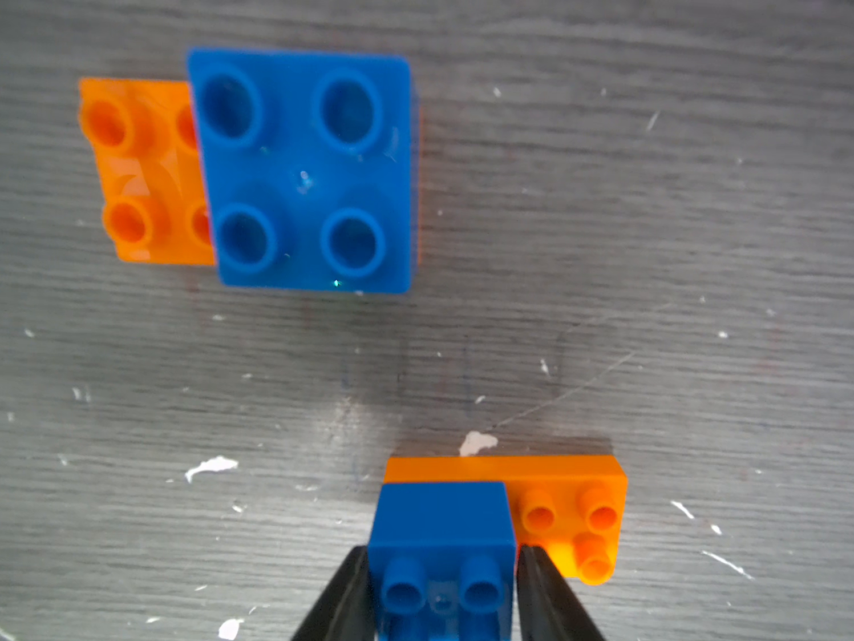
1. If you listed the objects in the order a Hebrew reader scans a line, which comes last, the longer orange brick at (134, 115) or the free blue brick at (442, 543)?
The longer orange brick
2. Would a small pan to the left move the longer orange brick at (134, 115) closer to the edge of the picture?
No
